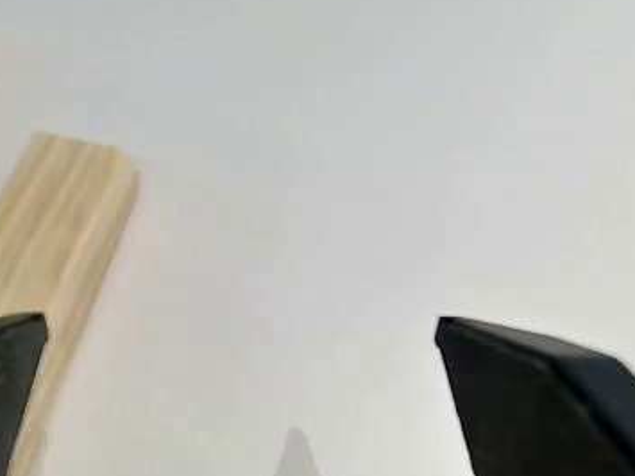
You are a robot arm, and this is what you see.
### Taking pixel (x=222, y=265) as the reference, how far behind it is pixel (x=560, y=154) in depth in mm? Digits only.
37

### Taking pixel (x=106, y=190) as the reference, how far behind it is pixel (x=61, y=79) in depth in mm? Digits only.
56

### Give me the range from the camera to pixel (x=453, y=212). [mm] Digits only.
194

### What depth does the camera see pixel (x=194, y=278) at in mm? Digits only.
171

